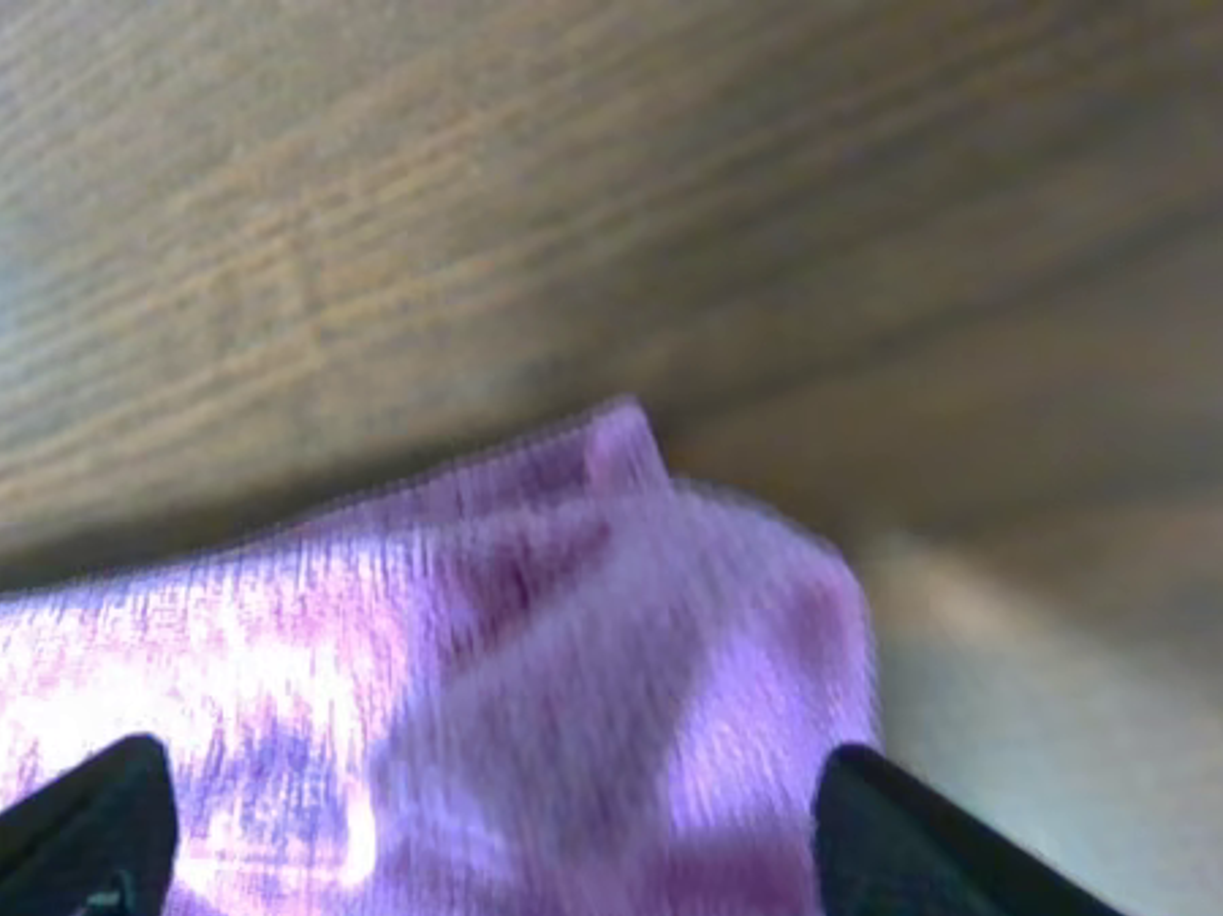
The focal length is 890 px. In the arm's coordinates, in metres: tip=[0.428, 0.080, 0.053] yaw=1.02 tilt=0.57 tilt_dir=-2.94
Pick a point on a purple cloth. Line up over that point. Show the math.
Purple cloth: pixel (498, 694)
Where the gripper would land: (581, 727)
Offset right in the image ≈ -0.013 m
Offset up in the image ≈ 0.002 m
Image right, in the arm's axes = (cos(yaw), sin(yaw)) = (cos(1.02), sin(1.02)) = (0.523, 0.852)
Image up, in the arm's axes = (-sin(yaw), cos(yaw)) = (-0.852, 0.523)
Move = offset right × image right + offset up × image up = -0.013 × (0.523, 0.852) + 0.002 × (-0.852, 0.523) = (-0.009, -0.010) m
New position = tip + move = (0.428, 0.080) + (-0.009, -0.010) = (0.419, 0.070) m
Length of the move = √((-0.009)² + (-0.010)²) = 0.013 m
Lined up before moving (within 0.02 m)? 0.013 < 0.02, so yes
